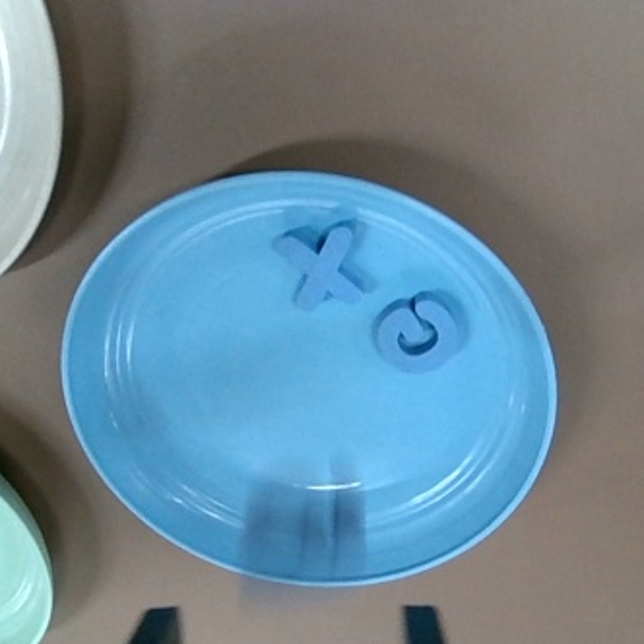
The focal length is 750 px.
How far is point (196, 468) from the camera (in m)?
0.346
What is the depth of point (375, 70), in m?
0.257
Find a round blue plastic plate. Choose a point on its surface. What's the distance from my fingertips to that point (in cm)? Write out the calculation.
Where the fingertips would meet: at (292, 641), depth ≈ 16.4 cm
Round blue plastic plate: at (309, 379), depth ≈ 32.0 cm
Forward = object depth - fingertip depth = 32.0 - 16.4 = 15.6 cm
Right of the fingertips ≈ -0.3 cm
Down from the fingertips ≈ -5.5 cm
Straight-line distance = √(forward² + right² + down²) = √(15.6² + (-0.3)² + (-5.5)²) = 16.5 cm
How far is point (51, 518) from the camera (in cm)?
38.4
